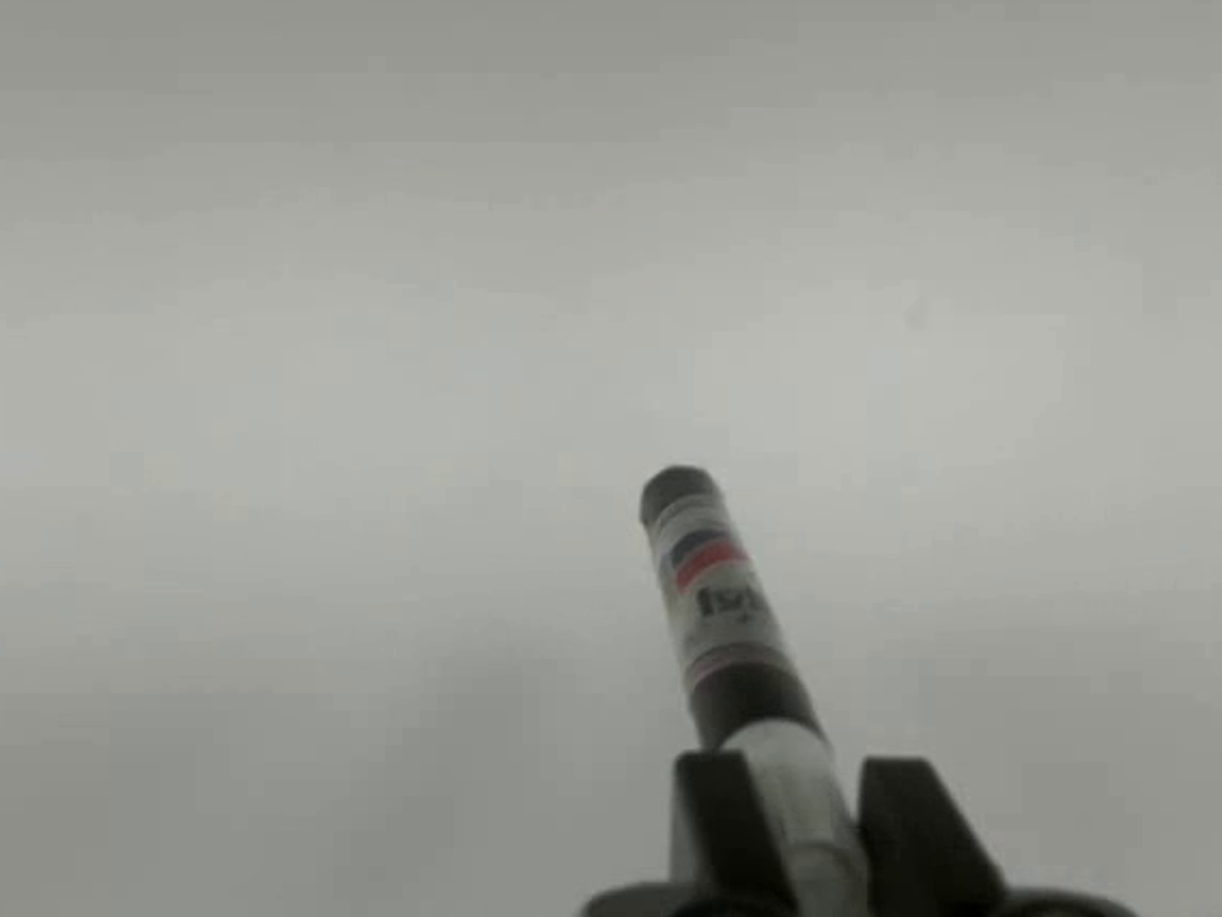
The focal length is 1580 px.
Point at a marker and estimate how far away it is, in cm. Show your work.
Position in the image: (747, 700)
Endpoints: (694, 727), (802, 683)
Size in pixels = √((802 − 694)² + (727 − 683)²) = 117 px
Actual size ≈ 1.4 cm
Distance = focal length × actual size ÷ size in pixels = 1580 × 1.4 ÷ 117 = 18.9 cm
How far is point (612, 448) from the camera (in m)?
0.413
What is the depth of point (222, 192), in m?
0.412
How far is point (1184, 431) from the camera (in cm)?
41.5
